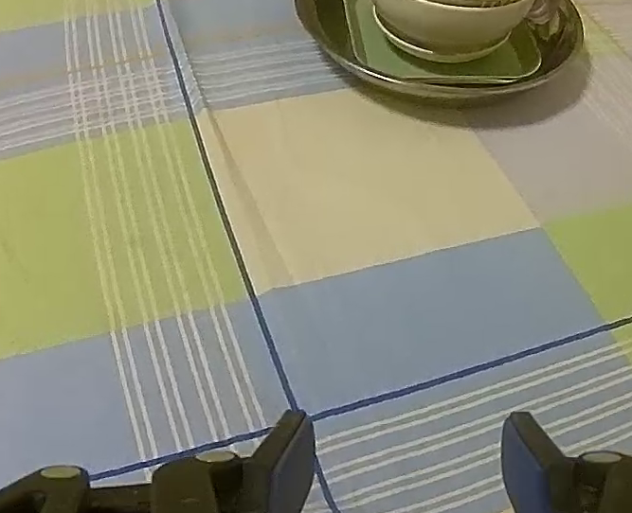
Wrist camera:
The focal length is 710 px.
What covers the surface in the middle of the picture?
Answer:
It is a checked and striped tablecloth in blue, green and cream.
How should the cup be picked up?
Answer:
Gently, keeping it upright
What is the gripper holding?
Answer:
Nothing; it's empty
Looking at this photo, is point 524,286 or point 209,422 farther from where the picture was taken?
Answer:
point 524,286
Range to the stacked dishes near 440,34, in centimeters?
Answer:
45.3 centimetres
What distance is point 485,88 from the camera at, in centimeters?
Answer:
44.0 centimetres
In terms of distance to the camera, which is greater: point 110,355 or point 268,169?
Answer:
point 268,169
